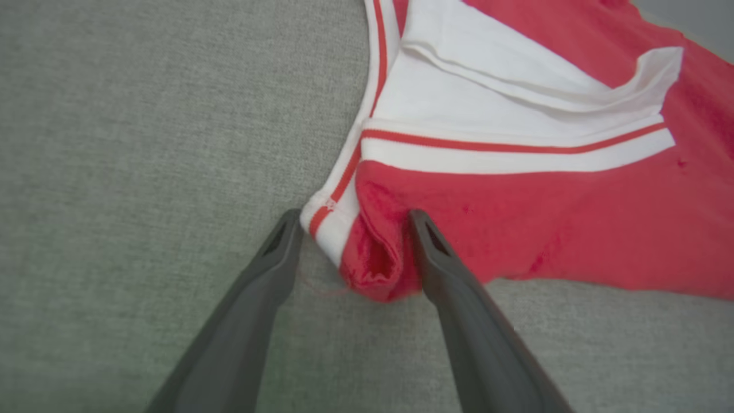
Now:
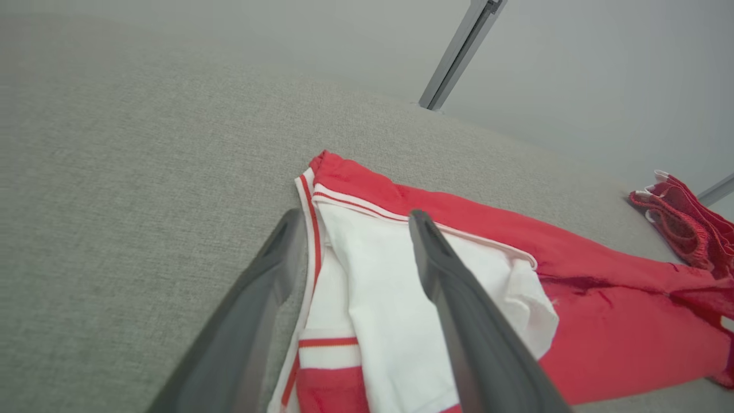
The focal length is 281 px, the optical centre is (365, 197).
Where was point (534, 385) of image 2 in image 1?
on the gripper
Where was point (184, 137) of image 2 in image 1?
[118, 80]
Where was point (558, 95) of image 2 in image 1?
out of view
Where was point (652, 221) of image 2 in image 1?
out of view
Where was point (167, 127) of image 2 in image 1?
[87, 58]
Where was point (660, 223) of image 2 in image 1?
out of view
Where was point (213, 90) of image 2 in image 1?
out of view
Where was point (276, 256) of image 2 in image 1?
on the gripper
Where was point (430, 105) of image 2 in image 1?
out of view
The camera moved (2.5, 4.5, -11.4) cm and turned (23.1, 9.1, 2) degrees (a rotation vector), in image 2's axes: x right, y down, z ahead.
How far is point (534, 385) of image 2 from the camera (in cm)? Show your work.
In image 1: it moves with the camera, so can't triangulate
Depth ≈ 5.1 cm
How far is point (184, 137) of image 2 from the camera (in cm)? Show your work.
In image 1: (118, 80)
Lens distortion: too large to triangulate
Depth ≈ 21.2 cm
